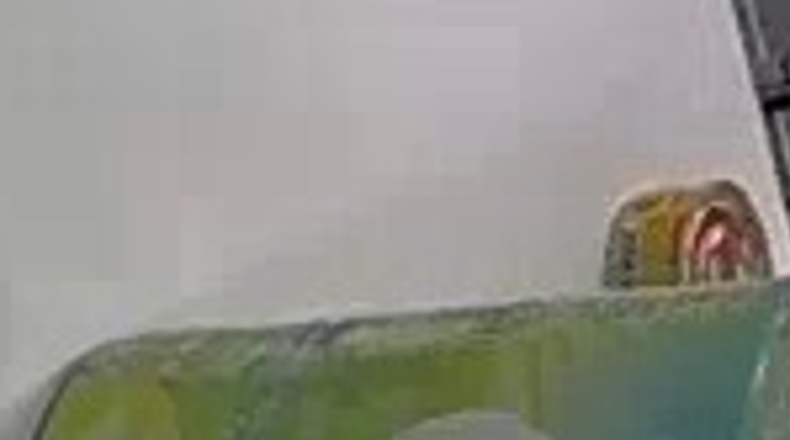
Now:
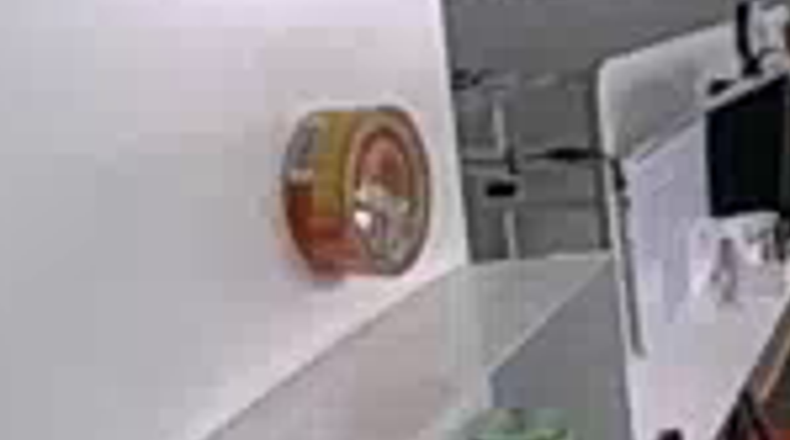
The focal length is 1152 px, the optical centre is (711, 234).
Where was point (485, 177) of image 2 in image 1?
[758, 90]
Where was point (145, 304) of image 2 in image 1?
out of view
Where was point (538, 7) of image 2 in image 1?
out of view
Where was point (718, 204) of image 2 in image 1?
out of view
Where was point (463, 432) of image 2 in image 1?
out of view
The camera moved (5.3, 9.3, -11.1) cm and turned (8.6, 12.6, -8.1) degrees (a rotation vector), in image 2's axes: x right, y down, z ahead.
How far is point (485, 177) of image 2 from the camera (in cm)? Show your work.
Match in image 1: (758, 90)
Lens distortion: small
With the camera's turn undone = (758, 90) rotated by (-8.6, -12.6, 8.1) degrees = (511, 253)
Shift in y = 253 - 177 = 76 px
Pixels from centre = 253 - 234 = 19 px
Depth = (focal length * move down - pixels from centre * move ahead) / shift = (1152 * 9.3 - 19 * (-11.1)) / 76 = (10713.6 - (-210.9)) / 76 = 10924.5 / 76 = 143.7 cm
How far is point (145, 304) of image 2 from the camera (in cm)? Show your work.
Match in image 1: out of view, so can't triangulate
Depth by eye: about 39.8 cm
